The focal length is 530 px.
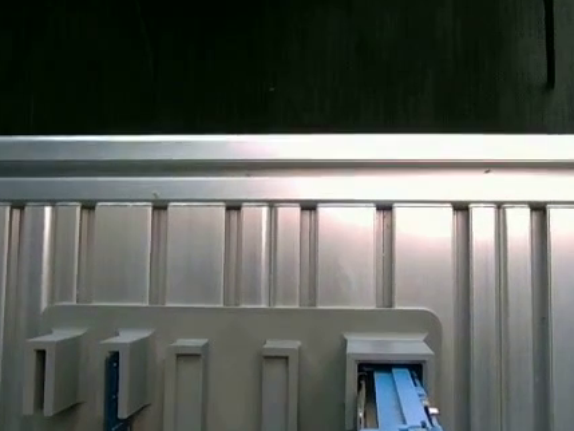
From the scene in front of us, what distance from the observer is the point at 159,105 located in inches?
42.63

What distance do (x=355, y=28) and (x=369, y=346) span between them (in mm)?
901

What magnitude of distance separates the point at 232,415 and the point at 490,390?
0.429 ft

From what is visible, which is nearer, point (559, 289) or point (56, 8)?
point (559, 289)

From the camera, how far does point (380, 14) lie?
1.023 metres

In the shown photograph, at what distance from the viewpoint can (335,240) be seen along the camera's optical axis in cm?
26.9

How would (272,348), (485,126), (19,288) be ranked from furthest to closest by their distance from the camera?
(485,126)
(19,288)
(272,348)

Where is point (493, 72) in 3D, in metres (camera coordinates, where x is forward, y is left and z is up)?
(0.986, -0.397, 0.274)

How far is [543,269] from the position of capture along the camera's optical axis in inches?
10.29

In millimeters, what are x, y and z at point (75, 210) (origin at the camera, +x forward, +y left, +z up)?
(282, 108, 2)

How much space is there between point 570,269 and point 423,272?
7.6 cm

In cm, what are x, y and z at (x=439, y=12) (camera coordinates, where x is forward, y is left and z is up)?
(100.6, -29.7, 39.5)

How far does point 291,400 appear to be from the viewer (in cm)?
25.3

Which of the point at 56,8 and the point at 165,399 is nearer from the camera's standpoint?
the point at 165,399

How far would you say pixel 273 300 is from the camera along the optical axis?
0.888 feet

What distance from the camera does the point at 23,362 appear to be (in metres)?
0.282

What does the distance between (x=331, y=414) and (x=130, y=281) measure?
12.1 centimetres

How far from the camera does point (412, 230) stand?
10.48 inches

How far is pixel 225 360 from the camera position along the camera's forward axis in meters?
0.263

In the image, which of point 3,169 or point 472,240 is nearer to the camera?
point 472,240

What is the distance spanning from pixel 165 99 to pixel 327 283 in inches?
35.21

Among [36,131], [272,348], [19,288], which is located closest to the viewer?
[272,348]

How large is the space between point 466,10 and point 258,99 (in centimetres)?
44.0
